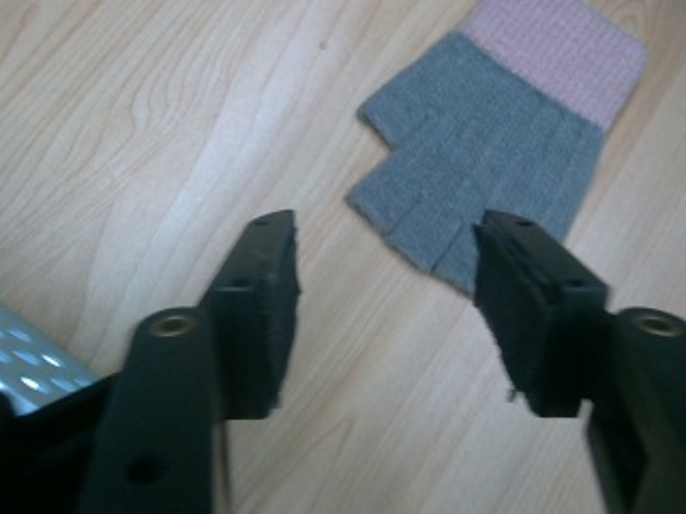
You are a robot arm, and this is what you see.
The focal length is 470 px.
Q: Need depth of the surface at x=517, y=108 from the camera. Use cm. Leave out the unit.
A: 21.6
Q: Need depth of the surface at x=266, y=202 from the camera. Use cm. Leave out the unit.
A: 20.5
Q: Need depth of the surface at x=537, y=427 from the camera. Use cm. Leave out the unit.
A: 19.0
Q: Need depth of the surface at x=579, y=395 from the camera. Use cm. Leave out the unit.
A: 7.8
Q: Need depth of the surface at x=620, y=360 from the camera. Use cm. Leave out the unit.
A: 6.6
